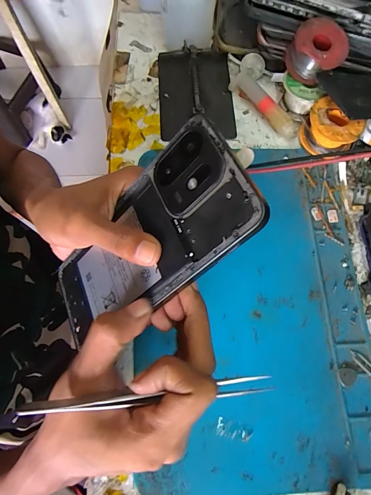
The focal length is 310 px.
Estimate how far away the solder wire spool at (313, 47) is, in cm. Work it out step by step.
Endpoints: (287, 70), (342, 28)
Physical size: about 7.0 cm
Size in the image = sqrt((342 - 287)^2 + (70 - 28)^2) = 69 px
Distance = focal length * physical size / size in the image = 310 * 7.0 / 69 = 31.4 cm
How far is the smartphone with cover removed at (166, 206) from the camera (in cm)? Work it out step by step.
Endpoints: (66, 309), (246, 172)
Physical size: about 13.7 cm
Size in the image = sqrt((246 - 66)^2 + (309 - 172)^2) = 226 px
Distance = focal length * physical size / size in the image = 310 * 13.7 / 226 = 18.8 cm
